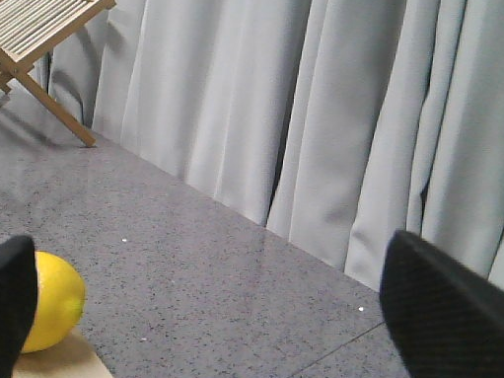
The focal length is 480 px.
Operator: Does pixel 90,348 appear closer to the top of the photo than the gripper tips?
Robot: No.
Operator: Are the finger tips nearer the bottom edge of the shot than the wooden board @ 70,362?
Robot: No.
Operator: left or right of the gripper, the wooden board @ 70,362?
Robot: Left.
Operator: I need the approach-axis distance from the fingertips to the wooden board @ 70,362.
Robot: 16 centimetres.
